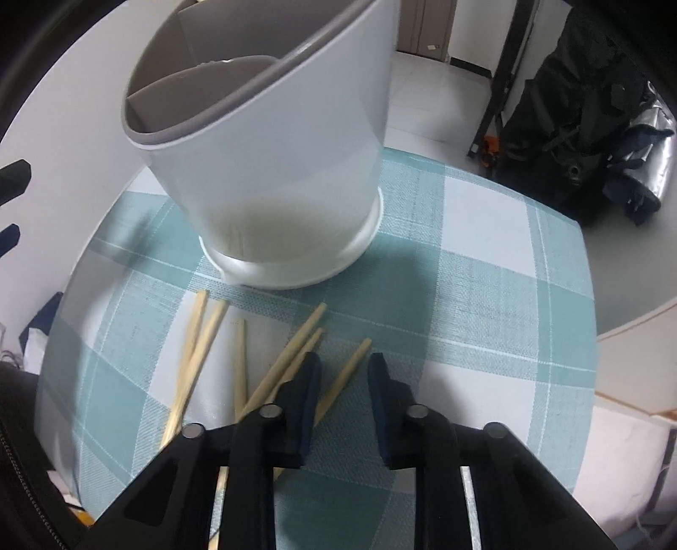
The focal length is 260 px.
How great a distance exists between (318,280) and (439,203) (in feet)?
0.35

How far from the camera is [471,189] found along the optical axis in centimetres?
18.0

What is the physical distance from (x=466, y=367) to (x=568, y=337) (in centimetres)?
8.9

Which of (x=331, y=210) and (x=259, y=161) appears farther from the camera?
(x=331, y=210)

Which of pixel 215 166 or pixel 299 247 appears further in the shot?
pixel 299 247

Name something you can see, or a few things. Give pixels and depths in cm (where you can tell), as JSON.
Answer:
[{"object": "holder", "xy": [275, 148], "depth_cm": 6.1}, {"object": "black backpack", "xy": [584, 119]}]

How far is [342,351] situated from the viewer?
0.13m

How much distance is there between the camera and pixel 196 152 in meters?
0.05

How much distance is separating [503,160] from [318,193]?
0.38 meters

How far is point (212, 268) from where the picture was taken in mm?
150

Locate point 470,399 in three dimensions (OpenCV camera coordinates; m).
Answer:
(0.067, 0.057, 0.120)

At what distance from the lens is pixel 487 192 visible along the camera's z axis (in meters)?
0.18

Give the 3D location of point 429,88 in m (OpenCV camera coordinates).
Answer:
(0.482, -1.174, 1.095)

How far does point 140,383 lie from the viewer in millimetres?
118

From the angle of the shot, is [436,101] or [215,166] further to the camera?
[436,101]

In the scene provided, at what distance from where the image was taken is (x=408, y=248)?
0.16m

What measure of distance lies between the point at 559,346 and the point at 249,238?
192 mm

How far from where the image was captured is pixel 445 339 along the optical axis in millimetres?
134
